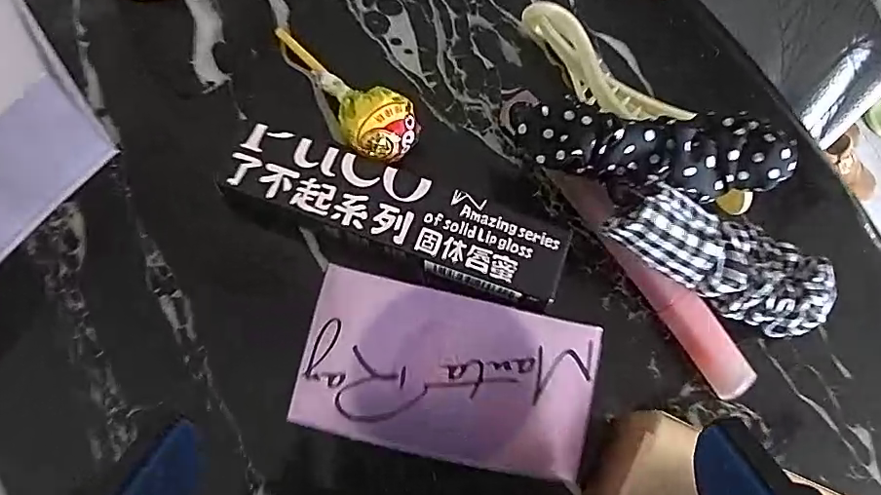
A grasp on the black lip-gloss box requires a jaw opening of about 0.027 meters.
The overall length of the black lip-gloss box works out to 0.115 meters.
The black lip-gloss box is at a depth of 0.187 meters.
